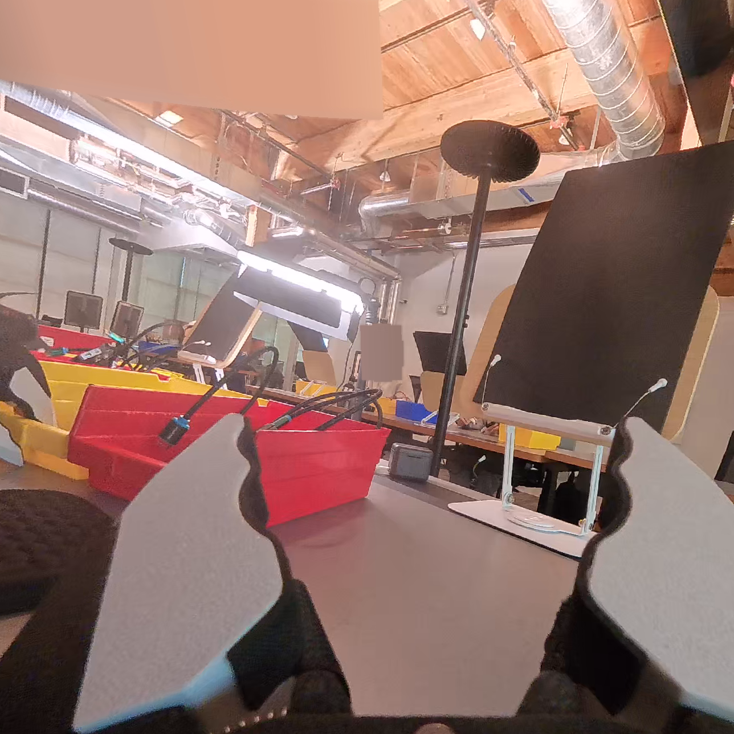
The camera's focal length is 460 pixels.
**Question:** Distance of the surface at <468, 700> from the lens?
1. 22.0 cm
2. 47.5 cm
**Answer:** 1

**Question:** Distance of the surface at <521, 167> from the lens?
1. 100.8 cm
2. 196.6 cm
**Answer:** 2

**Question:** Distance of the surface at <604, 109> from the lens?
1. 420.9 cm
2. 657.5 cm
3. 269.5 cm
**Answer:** 3

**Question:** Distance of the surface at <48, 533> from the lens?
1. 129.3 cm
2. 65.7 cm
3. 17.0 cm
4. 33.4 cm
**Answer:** 4

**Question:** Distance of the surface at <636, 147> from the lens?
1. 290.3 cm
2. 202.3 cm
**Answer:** 1

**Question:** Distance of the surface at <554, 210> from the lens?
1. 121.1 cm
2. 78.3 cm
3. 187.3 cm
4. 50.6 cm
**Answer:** 2

